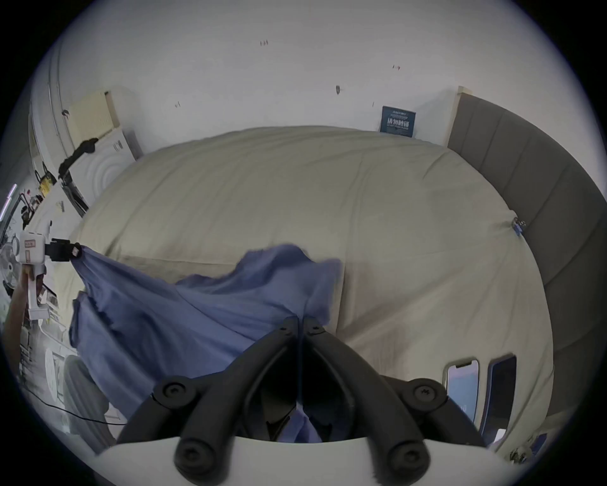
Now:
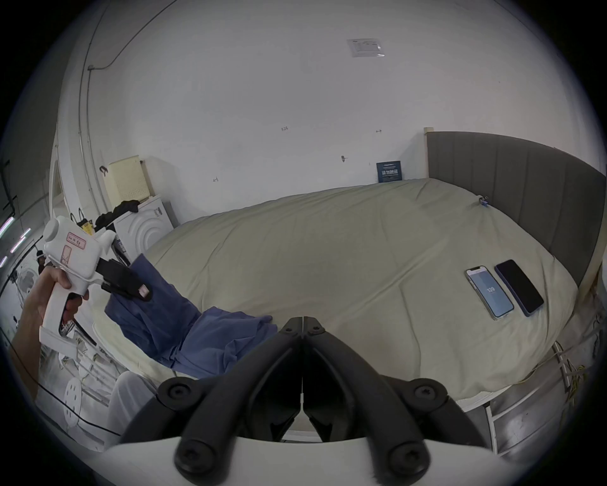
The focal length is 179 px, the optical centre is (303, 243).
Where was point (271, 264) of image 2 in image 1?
[169, 249]
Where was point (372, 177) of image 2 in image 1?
[373, 123]
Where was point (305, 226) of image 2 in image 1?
[240, 182]
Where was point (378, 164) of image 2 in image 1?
[385, 108]
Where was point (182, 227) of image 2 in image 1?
[139, 162]
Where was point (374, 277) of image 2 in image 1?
hidden
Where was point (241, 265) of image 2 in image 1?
[146, 240]
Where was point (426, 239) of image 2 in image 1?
[415, 271]
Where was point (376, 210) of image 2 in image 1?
[356, 177]
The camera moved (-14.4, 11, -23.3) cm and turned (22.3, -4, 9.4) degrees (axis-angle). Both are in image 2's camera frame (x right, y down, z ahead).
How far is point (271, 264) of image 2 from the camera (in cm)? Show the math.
Same point in image 1: (169, 249)
Lens distortion: too large to triangulate
Depth by eye: about 51.6 cm
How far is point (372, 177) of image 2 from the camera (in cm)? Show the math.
Same point in image 1: (373, 123)
Lens distortion: too large to triangulate
Depth by eye: about 113.4 cm
